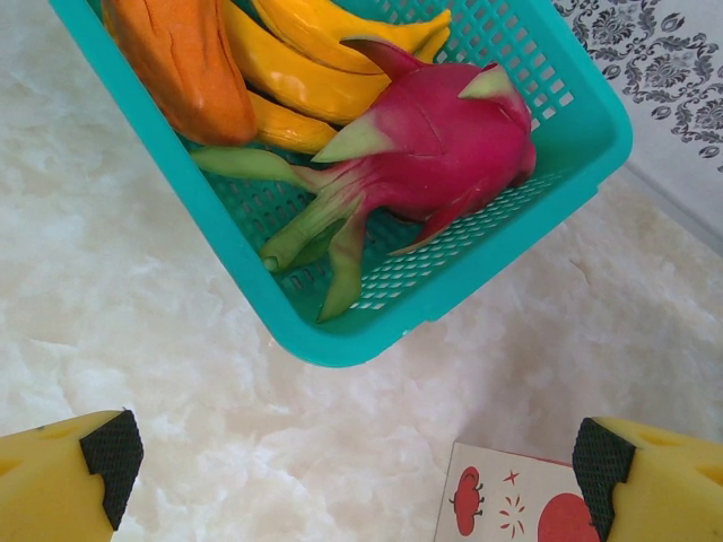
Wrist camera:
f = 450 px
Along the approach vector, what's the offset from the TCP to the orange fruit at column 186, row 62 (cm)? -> 17.6 cm
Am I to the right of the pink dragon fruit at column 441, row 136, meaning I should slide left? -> no
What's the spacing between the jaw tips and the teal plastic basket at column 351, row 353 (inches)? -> 3.6 in
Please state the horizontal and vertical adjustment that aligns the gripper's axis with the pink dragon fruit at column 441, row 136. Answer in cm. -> right 4.5 cm / up 3.4 cm
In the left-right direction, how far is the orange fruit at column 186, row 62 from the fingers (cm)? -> left 8.6 cm
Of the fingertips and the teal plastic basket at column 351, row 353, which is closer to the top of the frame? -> the teal plastic basket at column 351, row 353
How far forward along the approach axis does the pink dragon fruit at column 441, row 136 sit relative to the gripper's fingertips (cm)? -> 17.8 cm
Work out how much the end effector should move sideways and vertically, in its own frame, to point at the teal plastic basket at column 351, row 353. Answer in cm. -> left 0.2 cm / down 3.9 cm
